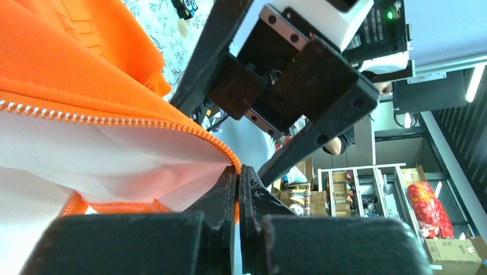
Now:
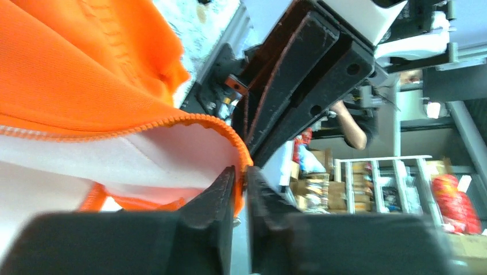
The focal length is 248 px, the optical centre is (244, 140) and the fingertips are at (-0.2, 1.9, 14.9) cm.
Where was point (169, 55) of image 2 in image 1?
[151, 68]
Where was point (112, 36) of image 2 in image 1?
[92, 48]
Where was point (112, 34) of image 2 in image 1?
[92, 46]
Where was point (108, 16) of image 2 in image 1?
[87, 29]
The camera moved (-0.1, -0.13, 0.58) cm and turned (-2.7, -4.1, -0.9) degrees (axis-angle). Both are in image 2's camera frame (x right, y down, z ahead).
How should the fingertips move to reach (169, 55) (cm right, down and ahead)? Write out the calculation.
Match in image 1: (151, 68)
Lens distortion: small
Corrected for the turn = (151, 68) rotated by (2.7, 4.1, 0.9) degrees = (171, 56)
Disparity in x = 171 - 169 = 2 px, too small to triangulate
Estimated depth: about 33.0 cm
Right of the camera = (x - centre x) * depth / focal length = (169 - 244) * 33.0 / 248 = -10.0 cm
Down from the camera = (y - centre y) * depth / focal length = (55 - 140) * 33.0 / 248 = -11.3 cm
From the fingertips = (right, down, depth) - fingertips = (-10.0, -11.3, 33.0) - (-0.2, 1.9, 14.9) = (-9.8, -13.2, 18.1) cm
Between the fingers? no
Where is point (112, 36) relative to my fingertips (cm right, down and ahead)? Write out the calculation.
Match in image 1: (92, 48)
Lens distortion: small
Corrected for the turn = (92, 48) rotated by (2.7, 4.1, 0.9) degrees = (114, 36)
Disparity in x = 114 - 112 = 2 px, too small to triangulate
Estimated depth: about 27.8 cm
Right of the camera: about -15.0 cm
Down from the camera: about -11.8 cm
From the fingertips = (right, down, depth) - fingertips = (-15.0, -11.8, 27.8) - (-0.2, 1.9, 14.9) = (-14.8, -13.7, 12.9) cm
Between the fingers? no
